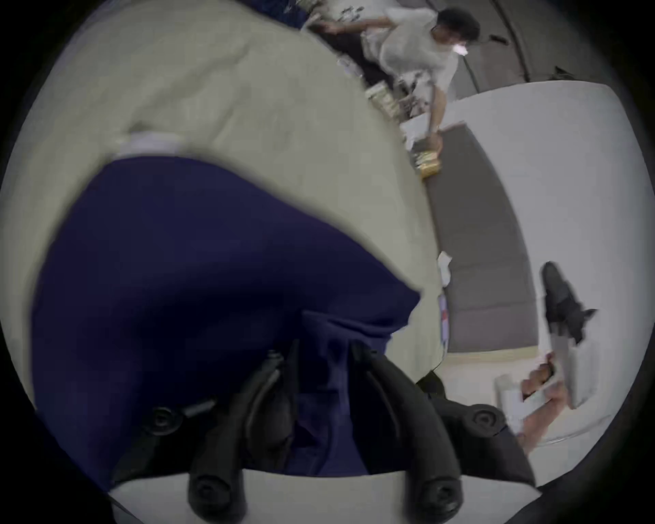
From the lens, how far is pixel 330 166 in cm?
24.1

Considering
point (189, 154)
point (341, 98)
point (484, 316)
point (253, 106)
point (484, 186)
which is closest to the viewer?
point (189, 154)

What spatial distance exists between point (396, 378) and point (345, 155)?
0.30m

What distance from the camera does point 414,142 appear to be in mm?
920

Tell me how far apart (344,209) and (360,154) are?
0.530 feet

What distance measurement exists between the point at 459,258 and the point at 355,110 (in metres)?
0.63

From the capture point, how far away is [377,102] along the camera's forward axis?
57.8 centimetres

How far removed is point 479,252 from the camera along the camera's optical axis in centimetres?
59.1

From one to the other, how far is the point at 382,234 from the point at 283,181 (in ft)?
0.65

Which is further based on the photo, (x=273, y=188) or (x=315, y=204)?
(x=315, y=204)

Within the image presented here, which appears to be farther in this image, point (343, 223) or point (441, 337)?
point (441, 337)

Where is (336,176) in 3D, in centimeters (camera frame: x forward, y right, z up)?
(24.6, 1.1, 11.7)

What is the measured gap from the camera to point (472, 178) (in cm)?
65.3

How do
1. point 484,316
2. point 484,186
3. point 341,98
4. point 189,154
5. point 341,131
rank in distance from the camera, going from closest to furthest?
1. point 189,154
2. point 341,131
3. point 341,98
4. point 484,316
5. point 484,186

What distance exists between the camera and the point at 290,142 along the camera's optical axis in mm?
194

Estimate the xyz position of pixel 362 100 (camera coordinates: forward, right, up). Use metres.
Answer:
(0.470, 0.111, 0.515)

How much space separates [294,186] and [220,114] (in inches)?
4.30

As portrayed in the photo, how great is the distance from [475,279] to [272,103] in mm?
777

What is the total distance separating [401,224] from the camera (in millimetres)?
401

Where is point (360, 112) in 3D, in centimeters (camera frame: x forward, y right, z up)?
(40.6, 8.6, 39.5)

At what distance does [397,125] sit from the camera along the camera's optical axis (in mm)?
801

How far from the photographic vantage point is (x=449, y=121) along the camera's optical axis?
2.991ft
